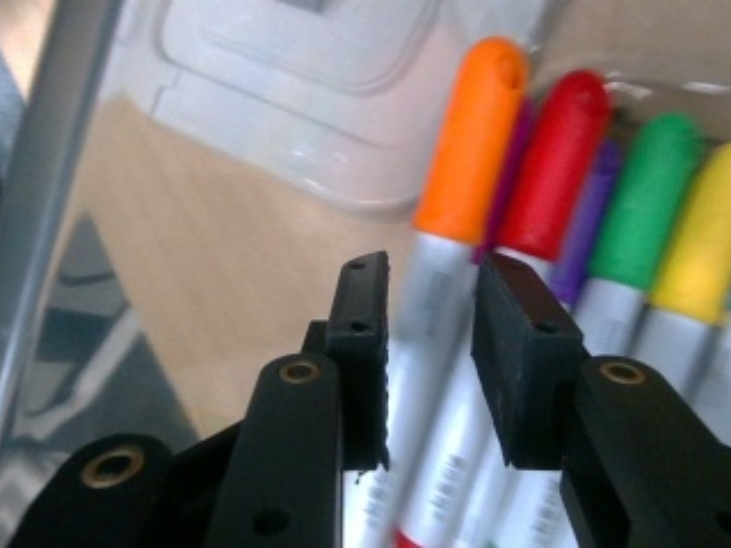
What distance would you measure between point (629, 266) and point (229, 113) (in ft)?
0.499

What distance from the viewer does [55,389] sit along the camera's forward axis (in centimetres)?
23.1

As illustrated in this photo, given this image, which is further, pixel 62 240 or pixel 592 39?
pixel 62 240

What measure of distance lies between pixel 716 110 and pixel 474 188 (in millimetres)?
76

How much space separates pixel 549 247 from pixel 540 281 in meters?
0.041

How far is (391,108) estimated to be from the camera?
16.9cm

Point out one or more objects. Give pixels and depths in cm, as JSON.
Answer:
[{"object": "yellow marker", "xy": [718, 224], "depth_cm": 12.0}, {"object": "green marker", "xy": [659, 199], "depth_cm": 12.5}, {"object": "red marker", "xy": [556, 160], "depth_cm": 12.3}, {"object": "orange marker", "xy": [460, 195], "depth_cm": 12.9}]

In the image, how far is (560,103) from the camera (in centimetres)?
12.3

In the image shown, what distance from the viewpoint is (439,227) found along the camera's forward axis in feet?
0.430

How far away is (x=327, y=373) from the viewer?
7.1 cm

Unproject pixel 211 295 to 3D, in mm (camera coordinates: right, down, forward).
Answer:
(-61, 9, 199)

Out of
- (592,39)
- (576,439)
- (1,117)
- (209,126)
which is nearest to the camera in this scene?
(576,439)

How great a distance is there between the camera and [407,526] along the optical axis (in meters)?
0.138

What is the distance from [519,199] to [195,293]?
134 millimetres

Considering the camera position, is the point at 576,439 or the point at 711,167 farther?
the point at 711,167

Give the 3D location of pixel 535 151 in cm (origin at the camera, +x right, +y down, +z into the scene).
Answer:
(4.4, -3.1, 12.6)

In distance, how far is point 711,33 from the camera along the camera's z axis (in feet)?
0.456

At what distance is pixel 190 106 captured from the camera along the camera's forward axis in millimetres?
202
